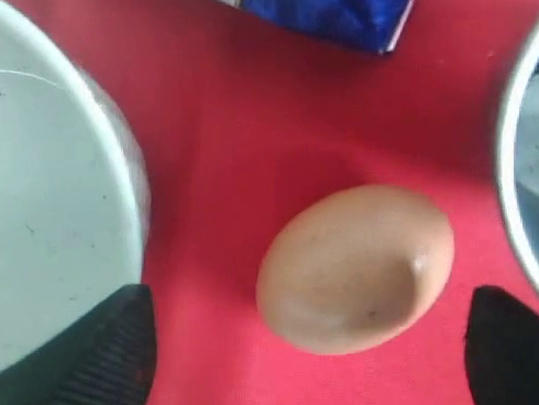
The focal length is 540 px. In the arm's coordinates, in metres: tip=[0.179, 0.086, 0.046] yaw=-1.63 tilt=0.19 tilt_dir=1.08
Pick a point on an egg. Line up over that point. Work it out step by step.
Egg: at (355, 266)
Spot straight below the gripper: (327, 285)
Error right in the picture ≈ 0.007 m
Error up in the picture ≈ 0.005 m
Picture right, in the arm's axes = (cos(yaw), sin(yaw)) = (cos(-1.63), sin(-1.63)) = (-0.059, -0.998)
Picture up, in the arm's axes = (-sin(yaw), cos(yaw)) = (0.998, -0.059)
Move = error right × picture right + error up × picture up = 0.007 × (-0.059, -0.998) + 0.005 × (0.998, -0.059) = (0.005, -0.007) m
New position = tip + move = (0.179, 0.086) + (0.005, -0.007) = (0.184, 0.079) m
Length of the move = √(0.005² + (-0.007)²) = 0.009 m
Lined up already (within 0.02 m)? 0.009 < 0.02, so yes
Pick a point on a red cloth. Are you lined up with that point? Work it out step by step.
Red cloth: at (289, 96)
Spot straight below the gripper: (327, 285)
Error right in the picture ≈ -0.018 m
Error up in the picture ≈ 0.043 m
Picture right, in the arm's axes = (cos(yaw), sin(yaw)) = (cos(-1.63), sin(-1.63)) = (-0.059, -0.998)
Picture up, in the arm's axes = (-sin(yaw), cos(yaw)) = (0.998, -0.059)
Move = error right × picture right + error up × picture up = -0.018 × (-0.059, -0.998) + 0.043 × (0.998, -0.059) = (0.044, 0.015) m
New position = tip + move = (0.179, 0.086) + (0.044, 0.015) = (0.223, 0.101) m
Length of the move = √(0.044² + 0.015²) = 0.046 m
Lined up (within 0.02 m)? 0.046 ≥ 0.02, so no
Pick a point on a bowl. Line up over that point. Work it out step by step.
Bowl: at (25, 206)
Spot straight below the gripper: (327, 285)
Error right in the picture ≈ -0.106 m
Error up in the picture ≈ 0.003 m
Picture right, in the arm's axes = (cos(yaw), sin(yaw)) = (cos(-1.63), sin(-1.63)) = (-0.059, -0.998)
Picture up, in the arm's axes = (-sin(yaw), cos(yaw)) = (0.998, -0.059)
Move = error right × picture right + error up × picture up = -0.106 × (-0.059, -0.998) + 0.003 × (0.998, -0.059) = (0.009, 0.106) m
New position = tip + move = (0.179, 0.086) + (0.009, 0.106) = (0.188, 0.192) m
Length of the move = √(0.009² + 0.106²) = 0.106 m
Lined up already (within 0.02 m)? 0.106 ≥ 0.02, so no
